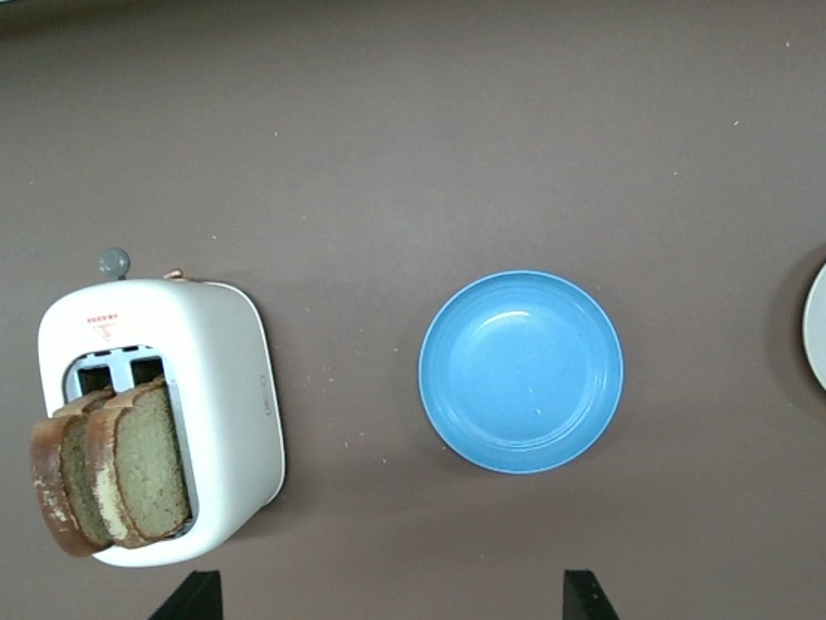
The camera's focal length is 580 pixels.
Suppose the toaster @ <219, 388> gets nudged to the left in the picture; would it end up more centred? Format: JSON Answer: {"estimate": "no"}
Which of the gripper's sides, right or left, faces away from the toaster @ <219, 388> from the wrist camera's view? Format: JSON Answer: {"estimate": "right"}
